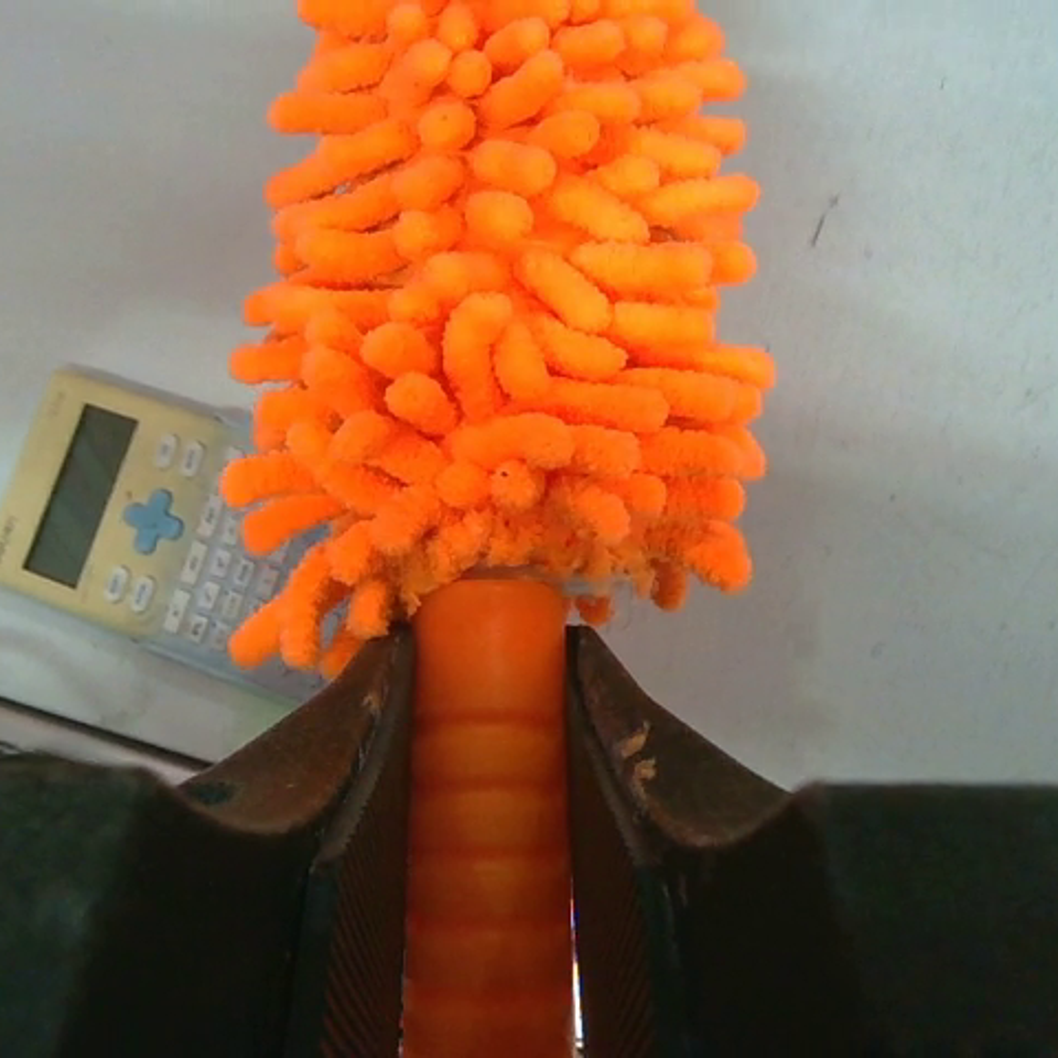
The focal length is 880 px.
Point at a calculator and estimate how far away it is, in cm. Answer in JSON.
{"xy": [115, 530], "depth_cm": 28.7}
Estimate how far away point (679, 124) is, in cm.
14.6
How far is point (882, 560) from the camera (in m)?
0.260
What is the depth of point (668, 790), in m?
0.078
